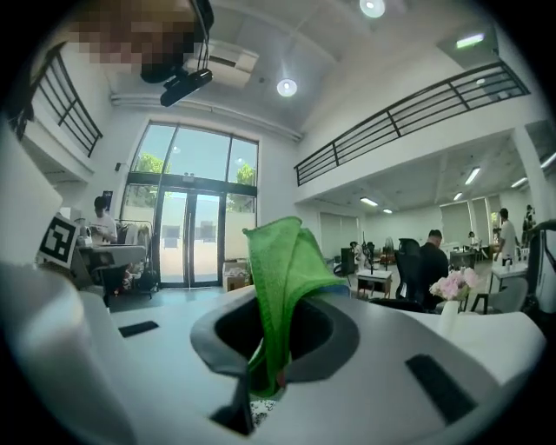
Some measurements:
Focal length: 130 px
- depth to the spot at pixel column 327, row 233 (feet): 15.1
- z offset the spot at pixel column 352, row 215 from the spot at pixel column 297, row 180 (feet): 4.9
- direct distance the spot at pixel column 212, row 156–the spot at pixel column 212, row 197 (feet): 4.0
